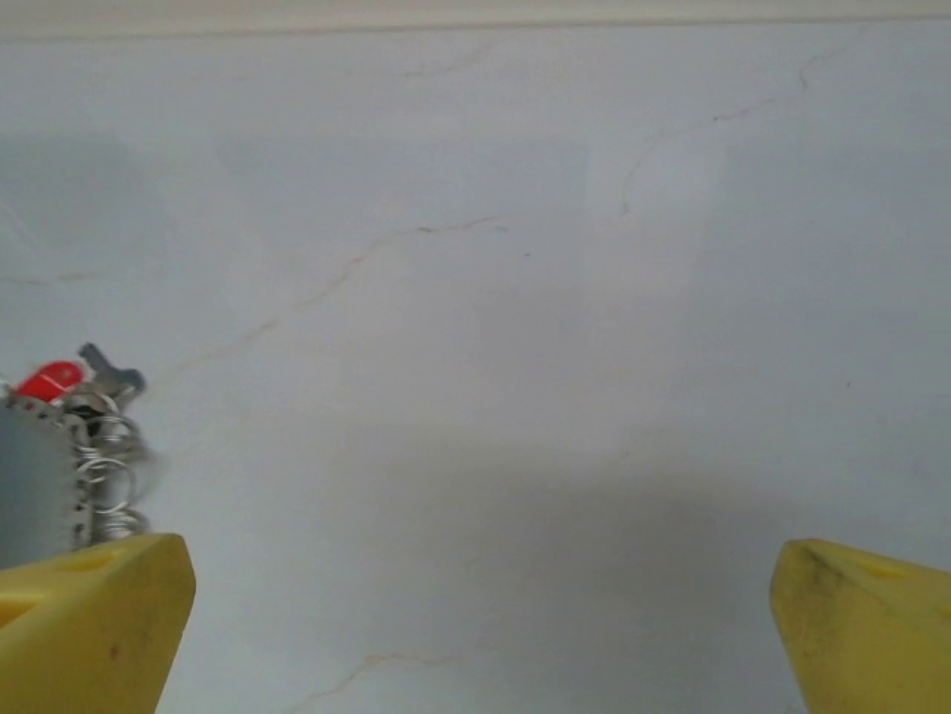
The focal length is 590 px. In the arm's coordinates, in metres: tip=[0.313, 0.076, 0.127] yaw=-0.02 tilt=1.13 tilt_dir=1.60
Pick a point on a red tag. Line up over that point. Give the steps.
Red tag: at (54, 378)
Going straight down, the gripper lands at: (517, 684)
Gap right in the picture ~ -0.216 m
Gap up in the picture ~ 0.130 m
Picture right, in the arm's axes = (cos(yaw), sin(yaw)) = (cos(-0.02), sin(-0.02)) = (1.000, -0.020)
Picture up, in the arm's axes = (-sin(yaw), cos(yaw)) = (0.020, 1.000)
Move = gap right * picture right + gap up * picture up = -0.216 * (1.000, -0.020) + 0.130 * (0.020, 1.000) = (-0.213, 0.134) m
Target = tip + move = (0.313, 0.076) + (-0.213, 0.134) = (0.100, 0.210) m
Length of the move = sqrt((-0.213)**2 + 0.134**2) = 0.252 m
Lined up to begin with (within 0.02 m)? 0.252 >= 0.02, so no
